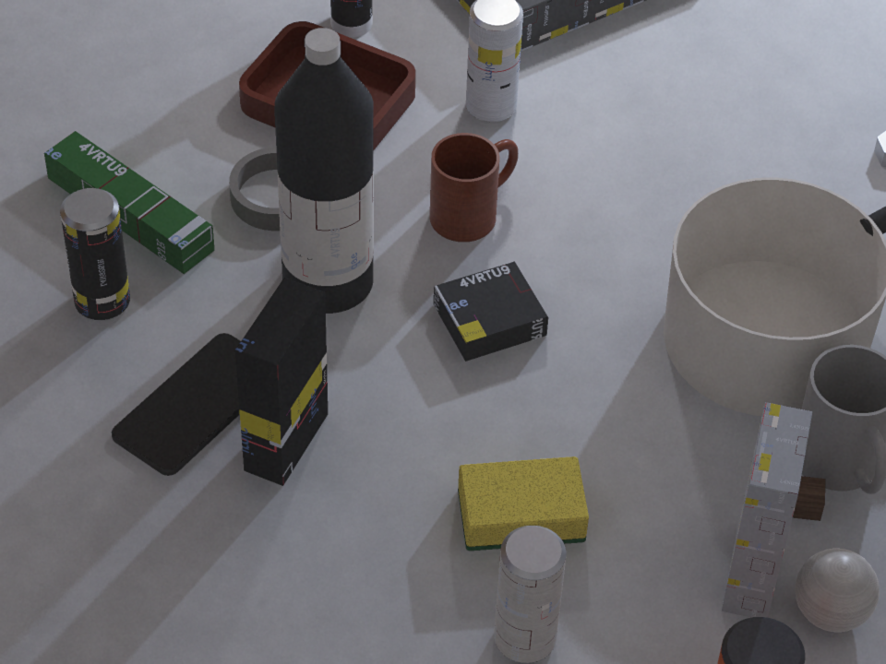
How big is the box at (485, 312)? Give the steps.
Real span: about 9.0 cm
Edges: (445, 325), (535, 296)
Span in pixels = sqrt((535 - 445)^2 + (325 - 296)^2) = 95 px
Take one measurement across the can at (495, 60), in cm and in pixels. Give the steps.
Real span: about 5.1 cm
Edges: (468, 59), (519, 61)
Span in pixels = sqrt((519 - 468)^2 + (61 - 59)^2) = 51 px
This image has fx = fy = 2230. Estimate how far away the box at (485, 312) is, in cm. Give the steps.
Depth = focal length * real span / span in pixels = 2230 * 9.0 / 95 = 211.3 cm
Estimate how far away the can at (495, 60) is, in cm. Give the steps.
Depth = focal length * real span / span in pixels = 2230 * 5.1 / 51 = 223.0 cm
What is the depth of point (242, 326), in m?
2.12
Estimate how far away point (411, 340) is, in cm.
211.0
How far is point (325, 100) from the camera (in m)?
1.94
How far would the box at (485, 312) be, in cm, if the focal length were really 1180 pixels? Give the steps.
Depth = focal length * real span / span in pixels = 1180 * 9.0 / 95 = 111.8 cm
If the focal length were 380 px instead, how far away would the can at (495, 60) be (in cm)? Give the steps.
Depth = focal length * real span / span in pixels = 380 * 5.1 / 51 = 38.0 cm
